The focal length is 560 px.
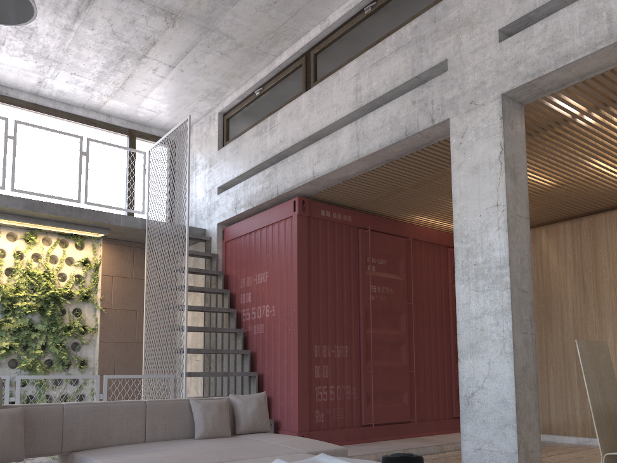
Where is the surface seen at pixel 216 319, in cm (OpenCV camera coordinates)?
(-135, 129, 806)

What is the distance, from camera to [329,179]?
663cm

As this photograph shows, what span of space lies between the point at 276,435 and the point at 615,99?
399 centimetres

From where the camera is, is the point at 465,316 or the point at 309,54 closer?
the point at 465,316

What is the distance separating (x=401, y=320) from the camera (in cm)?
777

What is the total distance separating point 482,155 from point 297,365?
127 inches

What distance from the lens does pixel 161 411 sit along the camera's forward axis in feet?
14.2

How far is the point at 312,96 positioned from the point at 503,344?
391cm

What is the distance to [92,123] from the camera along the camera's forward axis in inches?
357

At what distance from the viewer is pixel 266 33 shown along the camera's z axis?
23.7 feet

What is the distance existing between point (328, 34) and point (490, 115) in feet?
9.44

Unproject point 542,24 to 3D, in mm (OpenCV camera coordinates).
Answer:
(1803, -1573, 4555)

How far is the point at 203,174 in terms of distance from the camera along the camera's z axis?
903 centimetres

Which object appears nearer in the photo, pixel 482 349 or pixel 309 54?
pixel 482 349

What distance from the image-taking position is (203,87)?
8.43 metres

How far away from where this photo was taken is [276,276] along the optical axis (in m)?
7.19

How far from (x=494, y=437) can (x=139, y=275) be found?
6.21 meters

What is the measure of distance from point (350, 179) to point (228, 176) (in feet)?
7.80

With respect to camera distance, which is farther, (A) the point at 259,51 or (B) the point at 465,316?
(A) the point at 259,51

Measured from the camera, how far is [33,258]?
27.0 feet

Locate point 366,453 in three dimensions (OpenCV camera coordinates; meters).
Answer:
(0.66, 2.49, 6.00)

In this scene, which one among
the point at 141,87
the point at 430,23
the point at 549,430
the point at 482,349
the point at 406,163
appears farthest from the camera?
the point at 141,87

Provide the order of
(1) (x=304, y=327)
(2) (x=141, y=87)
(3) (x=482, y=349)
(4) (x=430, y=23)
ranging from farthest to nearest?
(2) (x=141, y=87) > (1) (x=304, y=327) > (4) (x=430, y=23) > (3) (x=482, y=349)
